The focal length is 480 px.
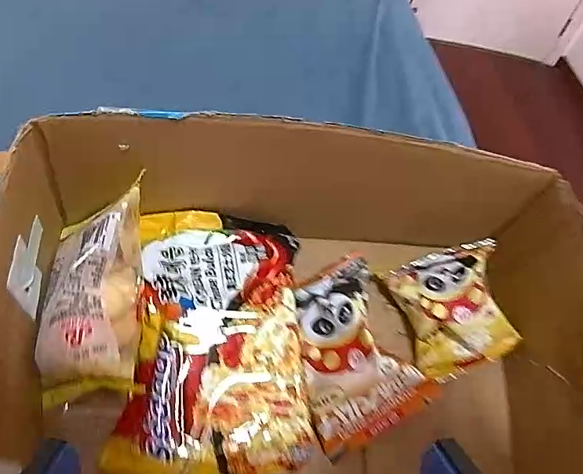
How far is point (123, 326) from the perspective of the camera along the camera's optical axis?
9.06 inches

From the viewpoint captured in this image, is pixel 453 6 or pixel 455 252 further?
pixel 453 6

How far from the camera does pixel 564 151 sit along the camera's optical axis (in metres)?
1.687

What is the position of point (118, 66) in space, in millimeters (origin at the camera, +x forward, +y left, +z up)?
(880, 333, 351)

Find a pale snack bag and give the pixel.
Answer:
(91, 301)

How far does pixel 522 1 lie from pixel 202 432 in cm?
210.1

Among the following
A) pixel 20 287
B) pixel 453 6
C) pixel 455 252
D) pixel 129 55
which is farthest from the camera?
pixel 453 6

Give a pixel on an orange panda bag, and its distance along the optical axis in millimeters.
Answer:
[350,365], 280 millimeters

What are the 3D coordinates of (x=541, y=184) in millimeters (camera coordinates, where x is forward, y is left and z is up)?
(302, -172, 41)

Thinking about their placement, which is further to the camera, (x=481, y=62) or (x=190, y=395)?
(x=481, y=62)

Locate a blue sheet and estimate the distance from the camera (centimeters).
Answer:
[182,19], 96.7 centimeters

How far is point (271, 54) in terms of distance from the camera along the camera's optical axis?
0.938 metres

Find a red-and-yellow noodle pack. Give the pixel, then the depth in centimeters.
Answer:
(220, 356), 24.4 centimeters

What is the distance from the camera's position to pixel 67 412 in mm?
243

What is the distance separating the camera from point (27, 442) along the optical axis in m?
0.210

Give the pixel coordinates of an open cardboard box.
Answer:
(569,278)

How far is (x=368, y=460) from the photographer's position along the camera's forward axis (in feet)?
0.909

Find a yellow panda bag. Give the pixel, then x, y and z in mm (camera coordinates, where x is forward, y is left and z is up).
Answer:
[452, 310], at (304, -107, -46)

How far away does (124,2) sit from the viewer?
3.206ft

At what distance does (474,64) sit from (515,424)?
6.063 feet

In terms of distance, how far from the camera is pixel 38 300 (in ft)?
0.801

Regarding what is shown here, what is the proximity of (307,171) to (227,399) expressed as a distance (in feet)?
0.445

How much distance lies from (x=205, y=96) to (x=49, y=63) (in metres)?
0.345
